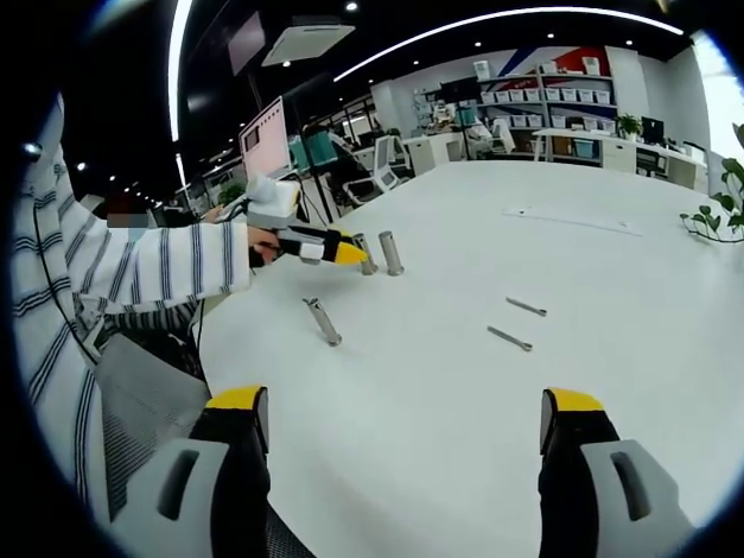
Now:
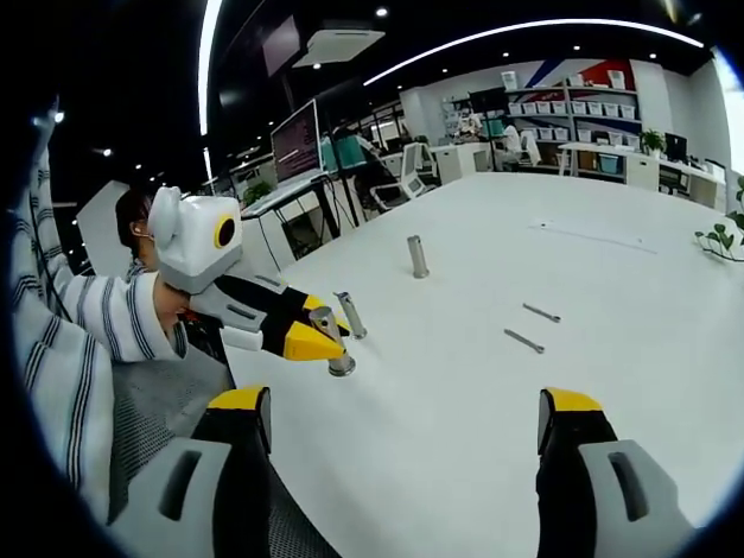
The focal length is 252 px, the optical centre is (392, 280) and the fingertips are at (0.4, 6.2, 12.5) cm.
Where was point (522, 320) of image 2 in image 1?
[506, 315]
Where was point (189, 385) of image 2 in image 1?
[172, 402]
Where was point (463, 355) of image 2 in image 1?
[445, 357]
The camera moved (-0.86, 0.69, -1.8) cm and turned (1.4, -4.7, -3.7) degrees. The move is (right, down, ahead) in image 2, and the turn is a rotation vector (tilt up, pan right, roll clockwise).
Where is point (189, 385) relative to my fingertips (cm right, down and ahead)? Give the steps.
Match in image 1: (172, 402)
Lens distortion: too large to triangulate
Depth by eye ≈ 20.8 cm
Right of the camera ≈ -24.5 cm
Down from the camera ≈ 12.6 cm
From the fingertips = (right, down, depth) − fingertips = (-24.5, 12.6, 20.8) − (0.4, 6.2, 12.5) = (-24.9, 6.4, 8.3) cm
Is that point where the fingertips would close? no
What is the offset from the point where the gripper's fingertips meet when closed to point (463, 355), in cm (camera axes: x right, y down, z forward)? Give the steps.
Match in image 1: (445, 357)
Lens distortion: small
With the camera's turn undone = (445, 357) rotated by (-1.4, 4.7, 3.7) degrees = (462, 369)
Disparity in y = 369 − 355 = 14 px
Pixels from centre = 369 − 280 = 89 px
Depth = (focal length × move down − pixels from centre × move ahead) / disparity = (252 × 0.69 − 89 × (-1.8)) / 14 = (173.88 − (-160.2)) / 14 = 334.08 / 14 = 23.9 cm
Right of the camera ≈ 7.1 cm
Down from the camera ≈ 7.6 cm
From the fingertips = (right, down, depth) − fingertips = (7.1, 7.6, 23.9) − (0.4, 6.2, 12.5) = (6.7, 1.4, 11.4) cm
Is that point where the fingertips would close? no
